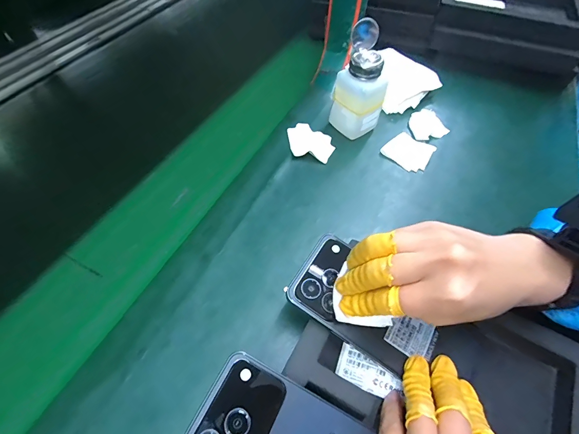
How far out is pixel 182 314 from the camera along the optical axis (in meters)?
0.301

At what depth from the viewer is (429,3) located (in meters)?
0.506

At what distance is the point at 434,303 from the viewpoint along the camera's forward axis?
20.3 centimetres

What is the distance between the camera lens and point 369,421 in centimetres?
23.1

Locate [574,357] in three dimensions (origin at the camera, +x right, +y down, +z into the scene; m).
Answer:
(0.227, 0.113, 0.256)

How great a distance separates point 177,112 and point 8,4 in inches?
19.71

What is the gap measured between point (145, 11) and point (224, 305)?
0.718 meters

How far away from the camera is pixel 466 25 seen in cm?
50.0

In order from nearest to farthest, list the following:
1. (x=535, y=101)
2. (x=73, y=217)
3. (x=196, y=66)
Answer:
(x=535, y=101), (x=73, y=217), (x=196, y=66)

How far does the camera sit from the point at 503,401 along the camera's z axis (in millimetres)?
261

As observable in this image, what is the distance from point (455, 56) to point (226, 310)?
21.17 inches

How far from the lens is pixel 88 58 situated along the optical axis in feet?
2.287

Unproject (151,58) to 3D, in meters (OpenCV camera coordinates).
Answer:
(-0.323, -0.369, 0.747)

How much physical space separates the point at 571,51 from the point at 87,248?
27.41 inches

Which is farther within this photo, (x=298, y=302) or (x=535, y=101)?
(x=535, y=101)

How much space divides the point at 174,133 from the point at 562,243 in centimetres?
81.4

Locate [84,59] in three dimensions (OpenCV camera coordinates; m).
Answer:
(-0.444, -0.342, 0.695)

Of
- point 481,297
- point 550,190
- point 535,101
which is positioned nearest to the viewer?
point 481,297

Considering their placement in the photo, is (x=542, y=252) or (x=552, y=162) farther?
(x=552, y=162)

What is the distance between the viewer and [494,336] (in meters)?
0.286

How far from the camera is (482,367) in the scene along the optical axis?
0.896 feet

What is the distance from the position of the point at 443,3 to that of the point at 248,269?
51.4cm
